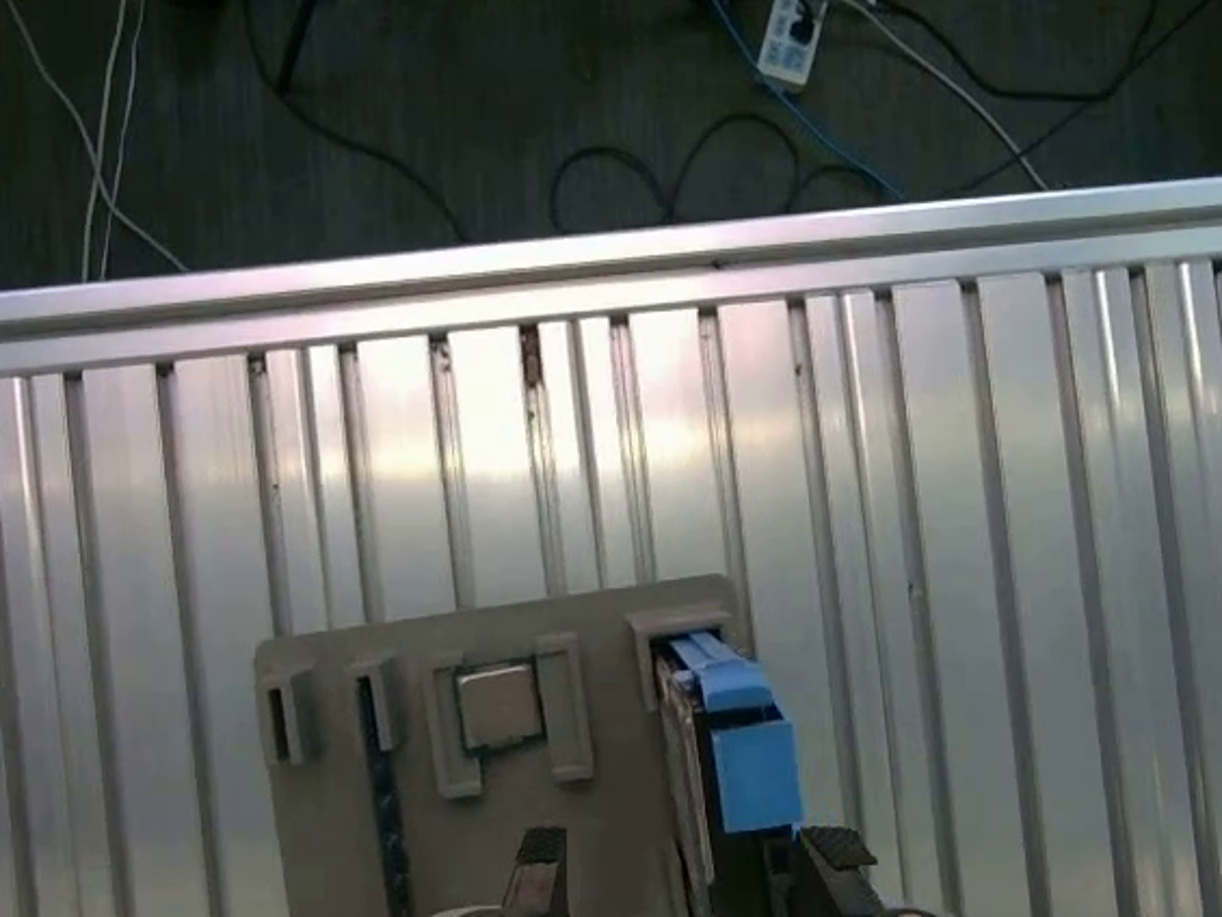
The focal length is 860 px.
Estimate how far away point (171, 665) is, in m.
0.367
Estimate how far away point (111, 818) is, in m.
0.365
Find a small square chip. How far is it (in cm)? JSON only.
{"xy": [498, 708], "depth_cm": 35.5}
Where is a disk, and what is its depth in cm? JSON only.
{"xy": [729, 747], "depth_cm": 21.6}
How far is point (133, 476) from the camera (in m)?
0.369
